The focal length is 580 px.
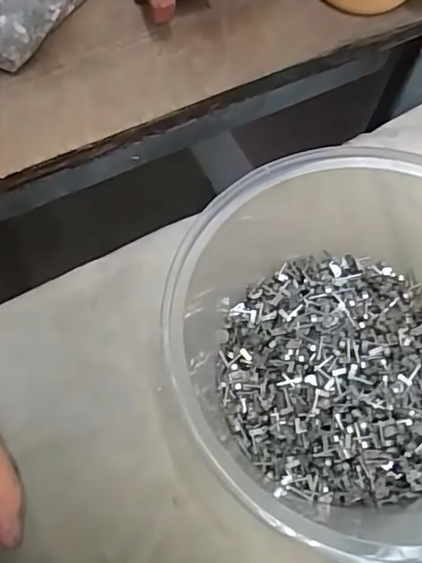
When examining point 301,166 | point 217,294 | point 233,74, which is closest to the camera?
point 301,166

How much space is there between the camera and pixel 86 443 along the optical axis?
0.242 metres

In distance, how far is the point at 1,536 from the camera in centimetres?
21.5

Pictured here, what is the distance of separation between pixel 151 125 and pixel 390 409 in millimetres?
169

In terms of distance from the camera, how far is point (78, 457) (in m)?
0.240

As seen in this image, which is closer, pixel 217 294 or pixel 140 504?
pixel 140 504

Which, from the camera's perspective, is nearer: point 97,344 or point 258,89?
point 97,344

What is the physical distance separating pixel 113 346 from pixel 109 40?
6.49 inches

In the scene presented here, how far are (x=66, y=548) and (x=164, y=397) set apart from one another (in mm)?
68

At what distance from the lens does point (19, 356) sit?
0.257m

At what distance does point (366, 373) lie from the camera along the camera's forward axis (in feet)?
0.762

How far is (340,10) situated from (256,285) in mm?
163

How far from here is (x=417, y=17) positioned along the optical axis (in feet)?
0.994

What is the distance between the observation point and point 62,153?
0.270 m

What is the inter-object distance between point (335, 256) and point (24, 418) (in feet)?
0.504

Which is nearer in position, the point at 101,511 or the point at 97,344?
the point at 101,511

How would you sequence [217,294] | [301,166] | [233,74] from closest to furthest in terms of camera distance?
[301,166] → [217,294] → [233,74]

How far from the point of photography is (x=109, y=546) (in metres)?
0.227

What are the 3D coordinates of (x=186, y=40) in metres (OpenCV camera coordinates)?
(-0.013, -0.127, 0.298)

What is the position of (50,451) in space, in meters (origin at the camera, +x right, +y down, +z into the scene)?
(-0.067, 0.071, 0.240)

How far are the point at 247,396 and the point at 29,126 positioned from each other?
6.52 inches

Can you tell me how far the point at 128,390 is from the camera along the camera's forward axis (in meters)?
0.251

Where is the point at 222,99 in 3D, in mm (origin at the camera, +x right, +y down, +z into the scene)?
(6, -93, 290)
